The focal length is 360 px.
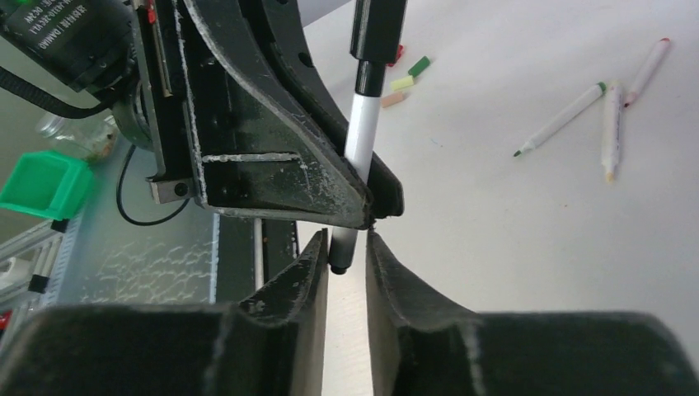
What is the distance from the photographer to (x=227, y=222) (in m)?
0.49

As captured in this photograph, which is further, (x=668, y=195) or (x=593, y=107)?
(x=593, y=107)

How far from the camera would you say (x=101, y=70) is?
0.19m

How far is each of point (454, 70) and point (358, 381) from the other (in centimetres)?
37.7

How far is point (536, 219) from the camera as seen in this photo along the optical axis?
1.065 feet

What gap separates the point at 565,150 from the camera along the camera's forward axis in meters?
0.34

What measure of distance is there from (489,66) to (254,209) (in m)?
0.39

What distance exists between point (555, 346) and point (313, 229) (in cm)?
40.2

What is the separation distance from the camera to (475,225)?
347mm

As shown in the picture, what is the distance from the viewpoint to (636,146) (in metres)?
0.32

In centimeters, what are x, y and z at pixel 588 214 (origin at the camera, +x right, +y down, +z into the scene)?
(20.7, 1.4, 30.8)

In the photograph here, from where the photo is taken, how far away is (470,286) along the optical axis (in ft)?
1.06

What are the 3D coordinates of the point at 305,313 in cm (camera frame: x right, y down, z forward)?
(-0.9, 2.2, 6.9)

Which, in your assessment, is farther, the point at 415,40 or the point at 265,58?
the point at 415,40

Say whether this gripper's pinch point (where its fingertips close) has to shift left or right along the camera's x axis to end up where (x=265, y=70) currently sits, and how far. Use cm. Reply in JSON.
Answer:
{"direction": "left", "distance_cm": 3.1}

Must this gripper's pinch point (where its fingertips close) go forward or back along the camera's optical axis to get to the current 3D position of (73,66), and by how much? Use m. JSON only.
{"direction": "forward", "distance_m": 0.033}

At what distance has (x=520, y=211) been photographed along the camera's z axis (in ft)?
1.10

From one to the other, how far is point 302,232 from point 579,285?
289 mm

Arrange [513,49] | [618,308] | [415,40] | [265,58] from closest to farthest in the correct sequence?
[265,58] → [618,308] → [513,49] → [415,40]

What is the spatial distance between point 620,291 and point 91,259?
0.73m

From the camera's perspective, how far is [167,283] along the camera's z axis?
0.49 metres

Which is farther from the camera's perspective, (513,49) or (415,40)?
(415,40)

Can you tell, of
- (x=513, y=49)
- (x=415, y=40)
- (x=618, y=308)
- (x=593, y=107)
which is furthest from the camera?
(x=415, y=40)

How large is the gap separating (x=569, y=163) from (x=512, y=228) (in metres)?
0.08

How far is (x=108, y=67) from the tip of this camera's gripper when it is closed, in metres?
0.16

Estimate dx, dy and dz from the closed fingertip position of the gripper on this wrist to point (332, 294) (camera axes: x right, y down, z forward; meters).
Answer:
(-0.019, 0.086, 0.227)

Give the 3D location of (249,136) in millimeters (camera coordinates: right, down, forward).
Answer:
(-42, -25, 146)
